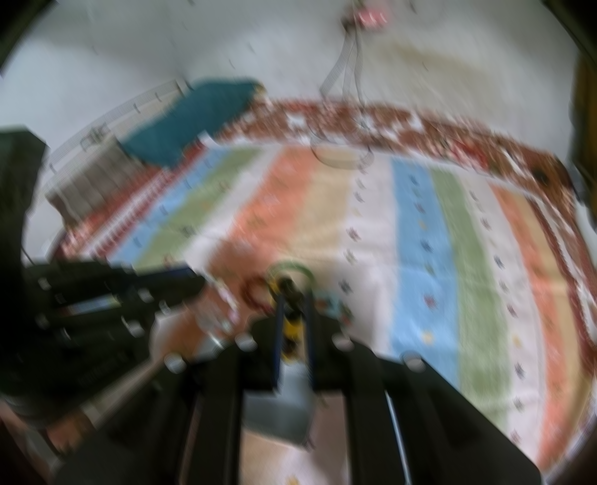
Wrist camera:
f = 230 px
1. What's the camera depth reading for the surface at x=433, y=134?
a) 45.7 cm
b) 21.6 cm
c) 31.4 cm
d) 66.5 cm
d
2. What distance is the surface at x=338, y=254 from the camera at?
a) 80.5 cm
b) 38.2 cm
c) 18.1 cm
b
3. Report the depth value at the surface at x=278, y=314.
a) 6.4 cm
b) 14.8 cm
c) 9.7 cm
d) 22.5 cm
c
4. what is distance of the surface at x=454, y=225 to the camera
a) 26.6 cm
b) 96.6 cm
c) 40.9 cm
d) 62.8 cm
c
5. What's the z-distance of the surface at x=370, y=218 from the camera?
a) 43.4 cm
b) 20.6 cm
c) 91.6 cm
a
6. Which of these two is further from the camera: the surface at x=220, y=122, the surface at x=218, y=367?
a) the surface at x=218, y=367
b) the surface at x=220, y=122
b
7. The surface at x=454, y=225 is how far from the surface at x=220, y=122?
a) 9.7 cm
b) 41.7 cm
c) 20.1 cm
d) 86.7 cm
d
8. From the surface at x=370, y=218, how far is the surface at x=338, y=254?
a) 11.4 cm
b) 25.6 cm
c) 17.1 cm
a
